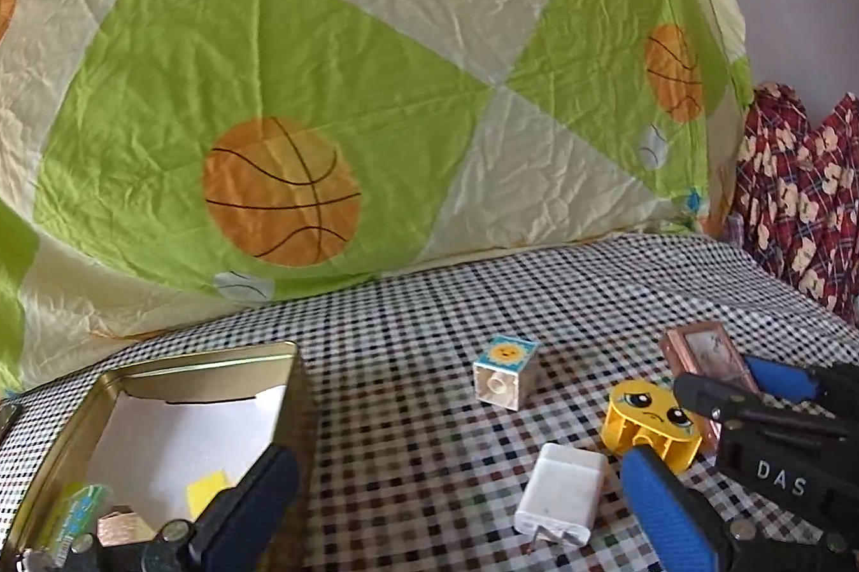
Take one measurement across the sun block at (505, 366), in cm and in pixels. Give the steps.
Real span ≈ 4.8 cm
Edge pixels: (495, 405), (513, 337)
Span in pixels = √((513 − 495)² + (405 − 337)²) = 70 px
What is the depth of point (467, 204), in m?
0.412
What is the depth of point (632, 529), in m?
0.167
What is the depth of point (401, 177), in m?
0.370
